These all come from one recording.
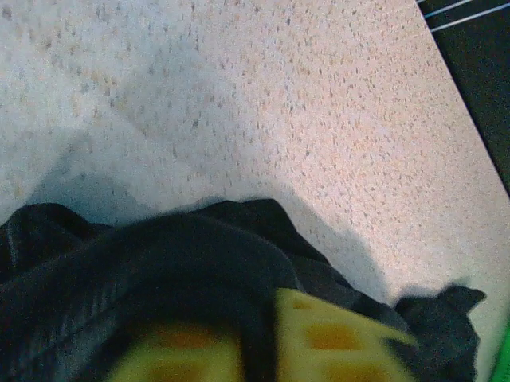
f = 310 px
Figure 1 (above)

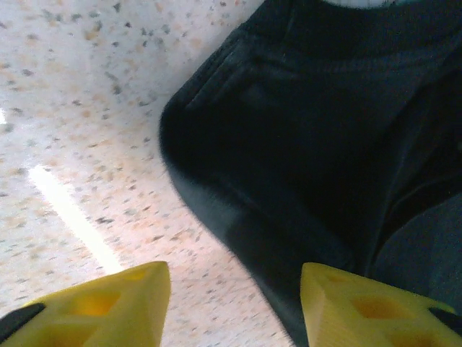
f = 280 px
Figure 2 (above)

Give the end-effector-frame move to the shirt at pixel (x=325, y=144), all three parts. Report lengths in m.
Right: 0.044 meters, up: 0.022 meters, forward: 0.064 meters
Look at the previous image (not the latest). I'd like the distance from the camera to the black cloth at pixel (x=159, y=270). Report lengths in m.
0.083 meters
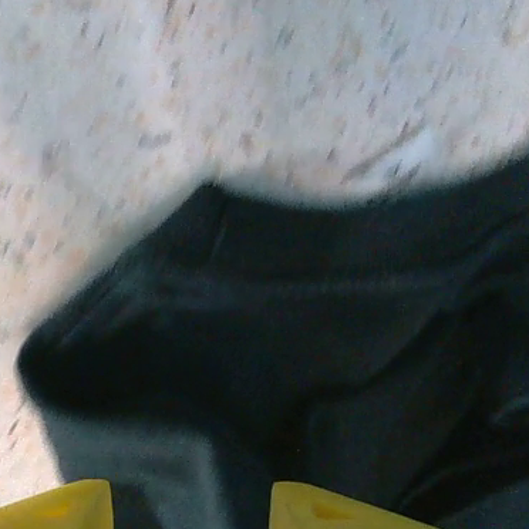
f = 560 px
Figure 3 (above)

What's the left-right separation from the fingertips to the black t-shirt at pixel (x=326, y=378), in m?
Right: 0.040 meters
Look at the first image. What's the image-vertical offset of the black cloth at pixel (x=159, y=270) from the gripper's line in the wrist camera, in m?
Up: 0.016 meters
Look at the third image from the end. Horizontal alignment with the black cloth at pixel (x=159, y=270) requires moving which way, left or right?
Left
